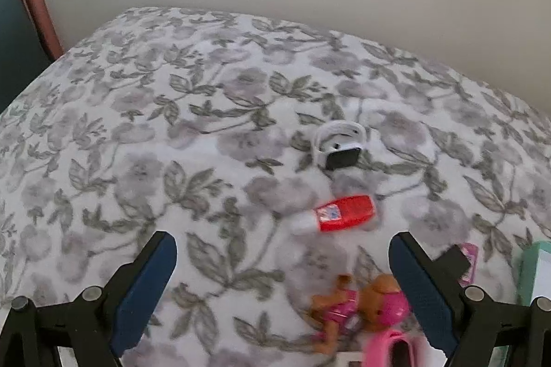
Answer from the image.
With the gripper opened to 1.4 cm, will the red bottle @ column 347, row 211 fit between the fingers? True or false?
Answer:
False
How far off is the floral bedspread @ column 178, row 121 from the red bottle @ column 347, row 211? Round it.
Answer:
Approximately 23 cm
From where this photo was taken, how far away is the white smartwatch @ column 337, row 142? Round it.
Answer:
Approximately 27 cm
What is the true length of the red bottle @ column 347, row 211, not its size in pixels? Round it.
Answer:
Approximately 8 cm
